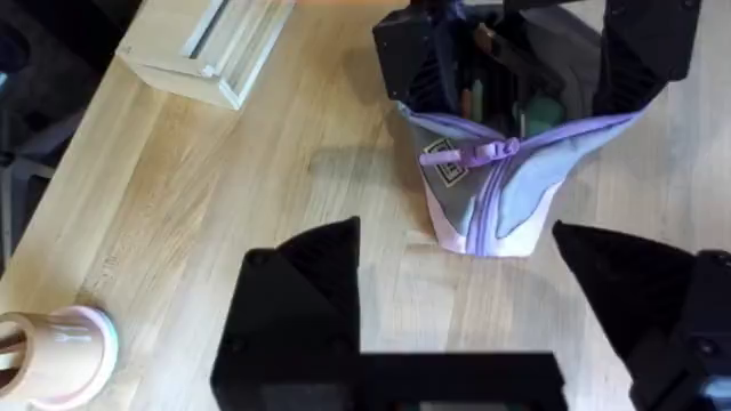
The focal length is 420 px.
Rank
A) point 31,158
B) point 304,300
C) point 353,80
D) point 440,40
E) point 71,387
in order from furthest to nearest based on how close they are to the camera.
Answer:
point 31,158 > point 353,80 > point 71,387 > point 440,40 > point 304,300

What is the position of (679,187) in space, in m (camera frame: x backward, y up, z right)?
(-0.320, 0.017, 0.243)

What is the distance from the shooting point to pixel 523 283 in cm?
31.4

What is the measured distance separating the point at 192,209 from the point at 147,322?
103mm

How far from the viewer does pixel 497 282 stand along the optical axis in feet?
1.040

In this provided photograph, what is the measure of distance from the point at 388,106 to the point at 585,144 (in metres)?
0.175

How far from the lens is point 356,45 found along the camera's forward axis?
414 mm

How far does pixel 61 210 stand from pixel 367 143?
0.303 m

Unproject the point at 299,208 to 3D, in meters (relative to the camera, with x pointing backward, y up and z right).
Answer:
(-0.364, 0.001, -0.055)

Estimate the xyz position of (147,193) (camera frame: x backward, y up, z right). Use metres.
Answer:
(-0.393, 0.015, -0.202)

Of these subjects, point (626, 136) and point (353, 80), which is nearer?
point (626, 136)

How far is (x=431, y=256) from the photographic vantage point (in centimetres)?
33.2

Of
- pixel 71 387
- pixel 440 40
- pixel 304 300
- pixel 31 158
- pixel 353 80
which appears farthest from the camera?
pixel 31 158

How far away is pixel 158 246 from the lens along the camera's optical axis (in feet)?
1.223

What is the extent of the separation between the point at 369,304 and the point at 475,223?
105 millimetres

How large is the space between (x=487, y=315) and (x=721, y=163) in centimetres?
21.6

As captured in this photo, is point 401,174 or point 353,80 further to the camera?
point 353,80

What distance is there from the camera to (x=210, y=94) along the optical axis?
15.55 inches

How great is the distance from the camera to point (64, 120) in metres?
1.241

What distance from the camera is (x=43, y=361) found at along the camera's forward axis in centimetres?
28.7

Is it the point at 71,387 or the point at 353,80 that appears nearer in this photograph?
the point at 71,387

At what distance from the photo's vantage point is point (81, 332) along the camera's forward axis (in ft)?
1.050

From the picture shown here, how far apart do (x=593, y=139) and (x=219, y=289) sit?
0.989 feet
